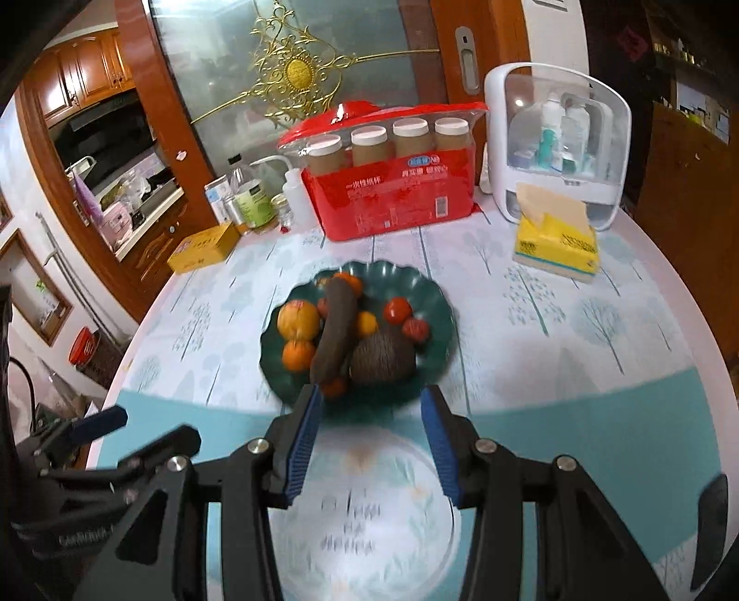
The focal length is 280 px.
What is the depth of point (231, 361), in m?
0.375
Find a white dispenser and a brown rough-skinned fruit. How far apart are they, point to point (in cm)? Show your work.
White dispenser: at (530, 111), depth ≈ 34.9 cm
Brown rough-skinned fruit: at (386, 355), depth ≈ 26.4 cm
Difference in the image plane ≈ 49.3 cm
Depth difference = 34.9 − 26.4 = 8.5 cm
Total distance = √(difference in the image plane² + depth difference²) = √(49.3² + 8.5²) = 50.0 cm
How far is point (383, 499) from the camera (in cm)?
22.7
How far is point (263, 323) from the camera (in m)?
0.409
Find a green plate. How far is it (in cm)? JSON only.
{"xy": [386, 280], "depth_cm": 39.4}
